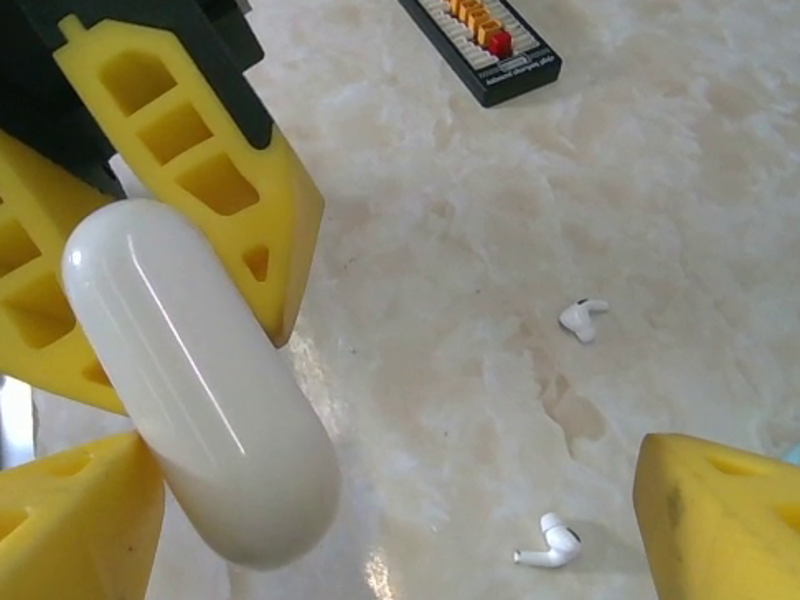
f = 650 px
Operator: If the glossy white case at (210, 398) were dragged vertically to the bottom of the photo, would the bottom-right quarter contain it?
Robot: No
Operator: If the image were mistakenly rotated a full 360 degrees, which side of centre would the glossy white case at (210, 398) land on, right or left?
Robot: Left
